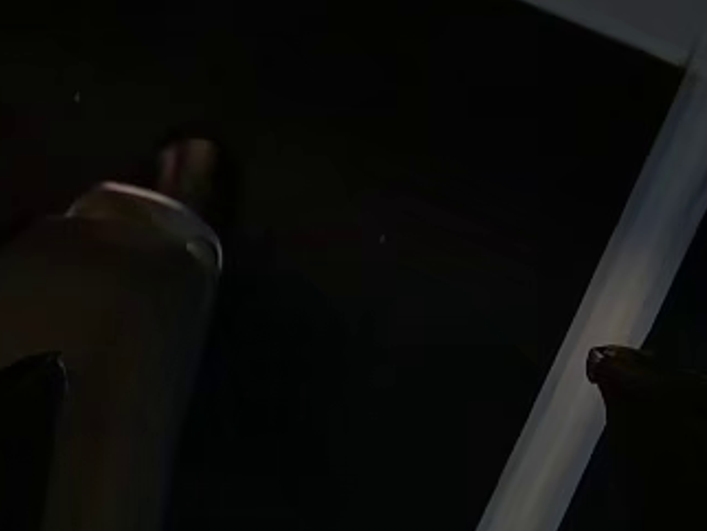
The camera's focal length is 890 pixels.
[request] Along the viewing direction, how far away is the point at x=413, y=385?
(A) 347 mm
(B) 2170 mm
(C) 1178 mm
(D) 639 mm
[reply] (D) 639 mm
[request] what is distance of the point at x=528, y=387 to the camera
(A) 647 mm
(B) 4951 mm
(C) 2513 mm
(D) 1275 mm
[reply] (A) 647 mm
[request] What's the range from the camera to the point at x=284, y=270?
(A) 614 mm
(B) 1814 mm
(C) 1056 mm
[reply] (A) 614 mm
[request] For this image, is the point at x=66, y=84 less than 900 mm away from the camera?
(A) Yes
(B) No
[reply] (A) Yes
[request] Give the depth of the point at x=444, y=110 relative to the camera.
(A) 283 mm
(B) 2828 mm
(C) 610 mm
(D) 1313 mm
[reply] (C) 610 mm
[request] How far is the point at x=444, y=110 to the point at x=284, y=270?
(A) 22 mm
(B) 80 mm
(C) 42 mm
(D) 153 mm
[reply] (D) 153 mm
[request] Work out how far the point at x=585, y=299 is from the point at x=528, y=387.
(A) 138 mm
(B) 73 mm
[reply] (B) 73 mm
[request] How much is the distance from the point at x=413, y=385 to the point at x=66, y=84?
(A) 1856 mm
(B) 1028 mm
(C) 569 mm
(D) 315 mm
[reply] (D) 315 mm
